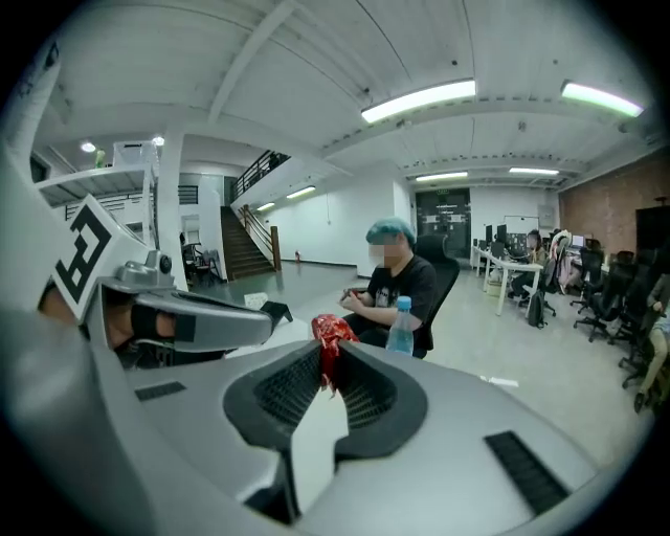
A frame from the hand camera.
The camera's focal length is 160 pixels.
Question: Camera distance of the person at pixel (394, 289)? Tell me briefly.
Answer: Approximately 0.85 metres.

